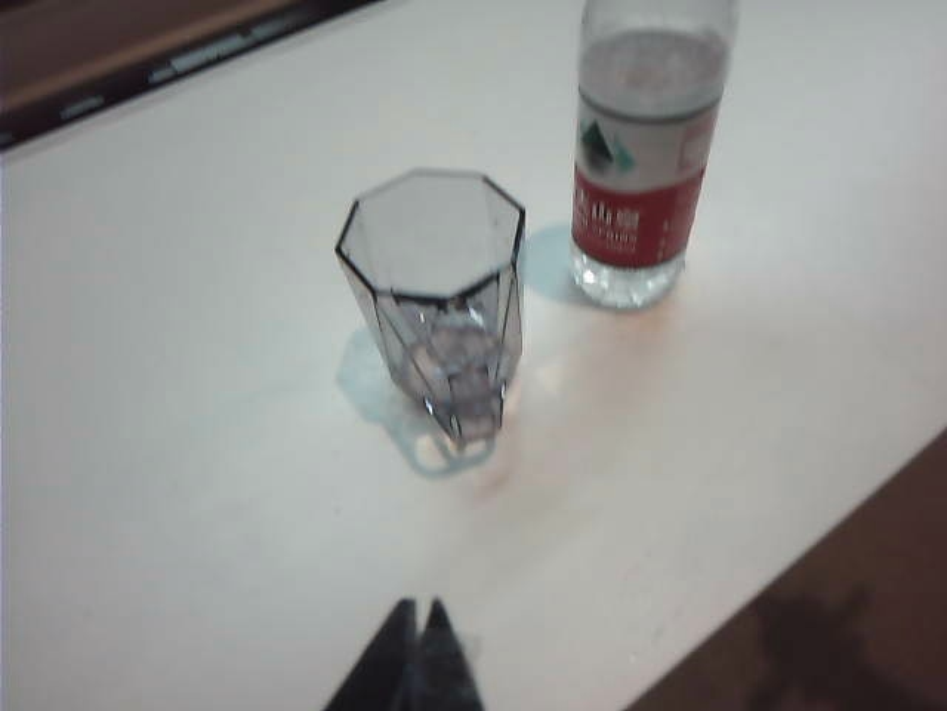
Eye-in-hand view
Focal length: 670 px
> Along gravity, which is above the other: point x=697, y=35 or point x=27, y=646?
point x=697, y=35
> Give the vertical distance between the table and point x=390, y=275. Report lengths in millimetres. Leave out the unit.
59
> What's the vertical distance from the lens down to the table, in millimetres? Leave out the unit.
291
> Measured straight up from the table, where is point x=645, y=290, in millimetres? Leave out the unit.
16
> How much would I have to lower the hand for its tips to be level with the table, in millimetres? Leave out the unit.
193
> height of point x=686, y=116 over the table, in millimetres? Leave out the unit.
122
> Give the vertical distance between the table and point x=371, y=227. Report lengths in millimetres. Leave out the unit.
90
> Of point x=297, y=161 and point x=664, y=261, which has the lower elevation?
point x=297, y=161
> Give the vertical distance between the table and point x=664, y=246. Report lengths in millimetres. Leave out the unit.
48
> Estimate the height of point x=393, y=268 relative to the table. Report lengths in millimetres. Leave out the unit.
61
